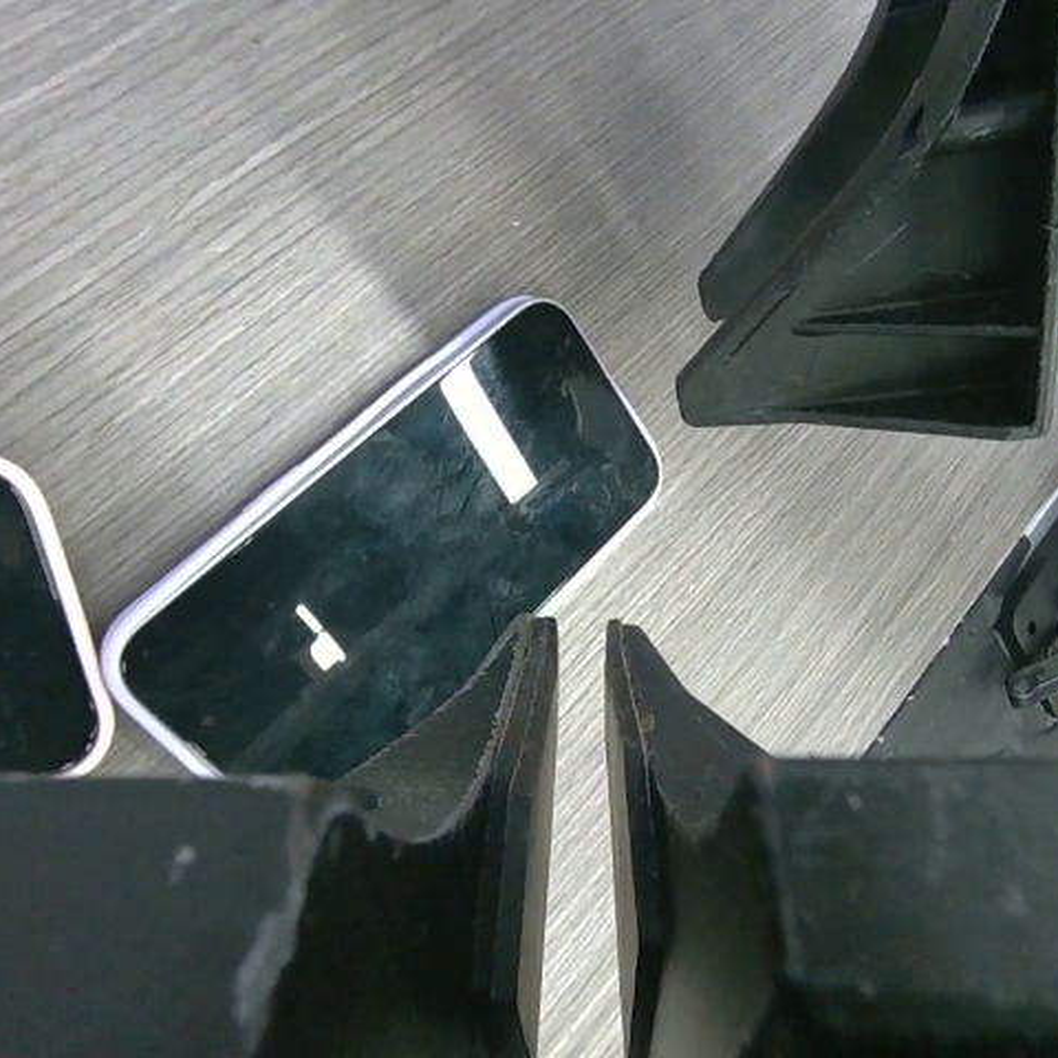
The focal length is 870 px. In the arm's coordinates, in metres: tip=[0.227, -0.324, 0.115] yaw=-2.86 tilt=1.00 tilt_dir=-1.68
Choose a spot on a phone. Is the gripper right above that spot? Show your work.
Phone: at (309, 638)
Going straight down, the gripper lands at: (408, 609)
Gap right in the picture ~ -0.025 m
Gap up in the picture ~ -0.006 m
Picture right, in the arm's axes = (cos(yaw), sin(yaw)) = (cos(-2.86), sin(-2.86)) = (-0.961, -0.278)
Picture up, in the arm's axes = (-sin(yaw), cos(yaw)) = (0.278, -0.961)
Move = gap right * picture right + gap up * picture up = -0.025 * (-0.961, -0.278) + (-0.006) * (0.278, -0.961) = (0.022, 0.013) m
Target = tip + move = (0.227, -0.324) + (0.022, 0.013) = (0.249, -0.311) m
Length of the move = sqrt(0.022**2 + 0.013**2) = 0.026 m
Lined up (within 0.02 m)? 0.026 >= 0.02, so no
